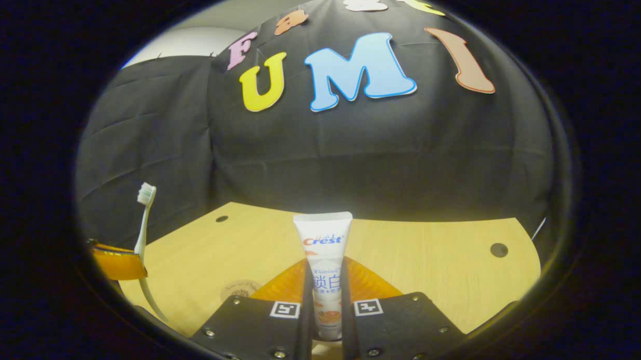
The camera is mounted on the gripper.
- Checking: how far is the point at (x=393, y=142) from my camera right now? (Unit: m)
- Close to 0.416 m.
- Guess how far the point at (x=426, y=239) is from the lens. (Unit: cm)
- Roughly 27.6 cm.
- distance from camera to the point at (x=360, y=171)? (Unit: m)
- 0.486 m.
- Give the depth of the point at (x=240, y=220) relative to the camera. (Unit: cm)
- Depth: 50.9 cm.
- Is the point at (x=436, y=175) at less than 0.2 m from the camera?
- no
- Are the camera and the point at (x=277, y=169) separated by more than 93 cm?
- no
